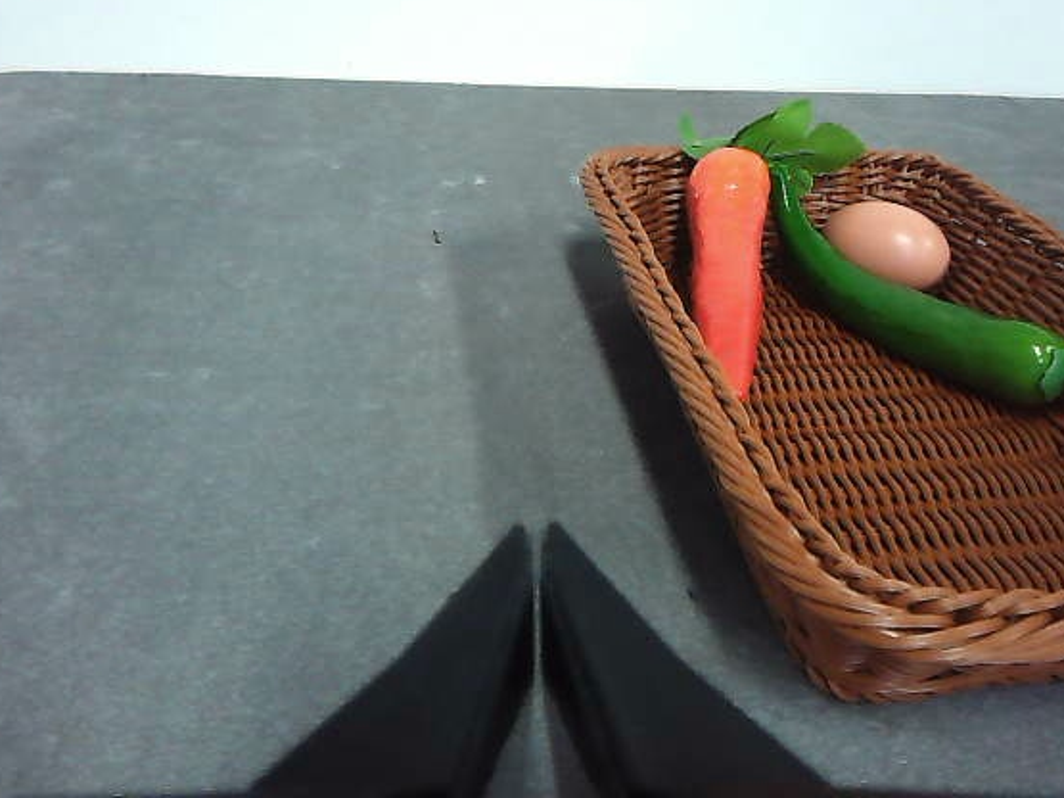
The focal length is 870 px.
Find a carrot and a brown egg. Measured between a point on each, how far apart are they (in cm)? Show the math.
Carrot: pixel (729, 183), depth ≈ 38.8 cm
Brown egg: pixel (892, 240), depth ≈ 40.7 cm
Gap across the image ≈ 8.3 cm
Depth gap = 40.7 - 38.8 = 1.9 cm
Total distance = sqrt(gap across the image^2 + depth gap^2) = sqrt(8.3^2 + 1.9^2) = 8.5 cm
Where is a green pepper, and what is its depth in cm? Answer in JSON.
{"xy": [1015, 361], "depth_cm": 33.2}
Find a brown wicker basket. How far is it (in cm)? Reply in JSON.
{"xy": [938, 538], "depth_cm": 29.0}
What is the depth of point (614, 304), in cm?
42.9
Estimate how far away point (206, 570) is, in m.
0.272
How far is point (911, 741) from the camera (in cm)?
23.7
